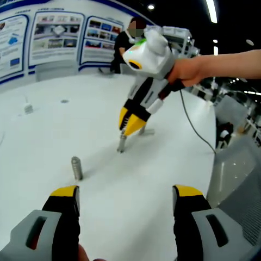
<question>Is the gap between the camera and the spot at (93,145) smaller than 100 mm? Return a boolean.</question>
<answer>false</answer>
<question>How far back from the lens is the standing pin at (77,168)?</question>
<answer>166 mm</answer>
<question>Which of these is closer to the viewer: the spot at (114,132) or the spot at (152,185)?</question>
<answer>the spot at (152,185)</answer>
